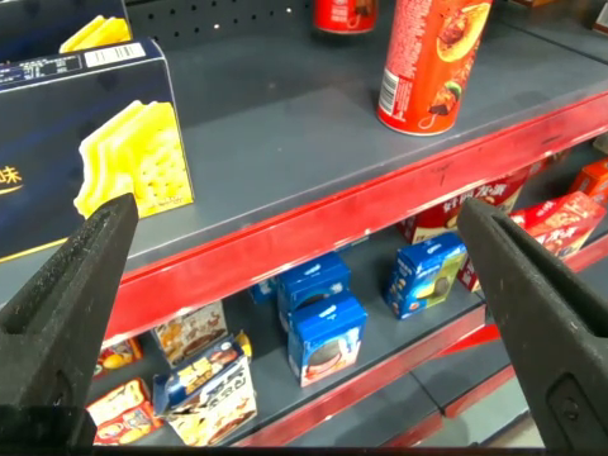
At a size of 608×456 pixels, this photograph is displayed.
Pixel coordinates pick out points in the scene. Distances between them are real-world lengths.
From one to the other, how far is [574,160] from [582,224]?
13.09 inches

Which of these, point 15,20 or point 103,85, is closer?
point 103,85

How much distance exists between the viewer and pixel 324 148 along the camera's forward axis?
0.33 meters

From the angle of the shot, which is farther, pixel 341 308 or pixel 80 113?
pixel 341 308

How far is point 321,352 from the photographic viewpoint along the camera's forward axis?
21.38 inches

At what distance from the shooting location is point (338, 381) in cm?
60.1

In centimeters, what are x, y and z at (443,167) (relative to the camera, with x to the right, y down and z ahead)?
(11.3, -4.9, 35.2)

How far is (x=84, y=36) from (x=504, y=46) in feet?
1.39

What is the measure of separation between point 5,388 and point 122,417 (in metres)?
0.49

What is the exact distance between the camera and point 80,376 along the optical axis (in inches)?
3.28

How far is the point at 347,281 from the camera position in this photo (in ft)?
1.90

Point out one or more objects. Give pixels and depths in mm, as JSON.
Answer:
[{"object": "dark cracker box", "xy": [10, 165], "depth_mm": 202}]

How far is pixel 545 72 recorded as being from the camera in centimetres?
43.7

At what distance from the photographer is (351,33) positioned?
0.45 m

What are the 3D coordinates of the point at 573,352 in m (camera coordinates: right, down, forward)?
(0.051, 0.024, 0.084)

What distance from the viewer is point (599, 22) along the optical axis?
0.52 metres

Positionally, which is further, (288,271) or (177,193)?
(288,271)

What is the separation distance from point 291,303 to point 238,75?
29.8 centimetres
